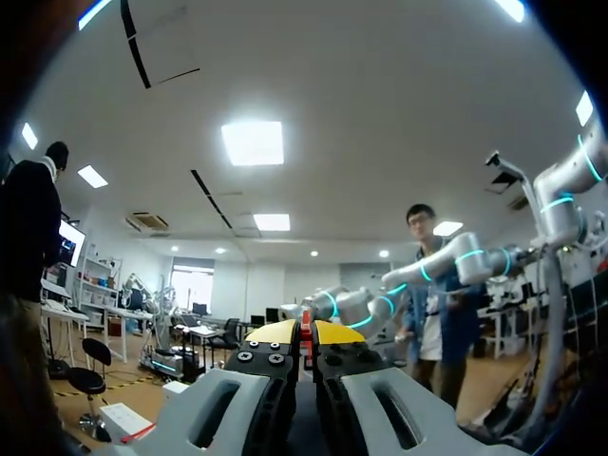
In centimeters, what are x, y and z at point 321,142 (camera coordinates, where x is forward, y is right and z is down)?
(187.3, 13.0, -92.5)

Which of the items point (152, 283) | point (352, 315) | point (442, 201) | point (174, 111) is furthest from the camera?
point (152, 283)

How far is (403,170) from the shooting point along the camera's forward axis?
220.5 centimetres

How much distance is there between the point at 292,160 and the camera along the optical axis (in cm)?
210.6

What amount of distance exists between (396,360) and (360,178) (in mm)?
2380

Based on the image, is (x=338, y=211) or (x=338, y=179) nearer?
(x=338, y=179)

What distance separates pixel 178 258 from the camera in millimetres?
5527

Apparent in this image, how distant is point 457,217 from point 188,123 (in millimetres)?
4559

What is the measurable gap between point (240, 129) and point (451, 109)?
201.6cm

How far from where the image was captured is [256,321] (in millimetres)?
4385

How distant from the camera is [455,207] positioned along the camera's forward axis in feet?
9.51

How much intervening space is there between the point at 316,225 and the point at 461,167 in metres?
2.62

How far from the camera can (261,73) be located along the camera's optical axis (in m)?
1.14

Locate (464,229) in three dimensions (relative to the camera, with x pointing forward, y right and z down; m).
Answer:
(3.779, 3.729, -0.134)

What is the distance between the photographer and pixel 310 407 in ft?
1.53

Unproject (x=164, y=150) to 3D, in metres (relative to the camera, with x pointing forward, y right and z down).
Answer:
(1.718, -1.643, -0.966)

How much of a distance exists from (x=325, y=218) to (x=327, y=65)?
2.52 metres

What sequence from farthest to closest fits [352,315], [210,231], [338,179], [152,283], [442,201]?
[152,283], [210,231], [442,201], [338,179], [352,315]

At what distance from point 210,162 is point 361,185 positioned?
1.92 m

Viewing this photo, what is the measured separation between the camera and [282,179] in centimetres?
242.1

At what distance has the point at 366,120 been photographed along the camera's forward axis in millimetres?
1580

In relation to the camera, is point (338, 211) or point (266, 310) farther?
point (266, 310)

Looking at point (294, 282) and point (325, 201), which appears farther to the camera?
point (294, 282)
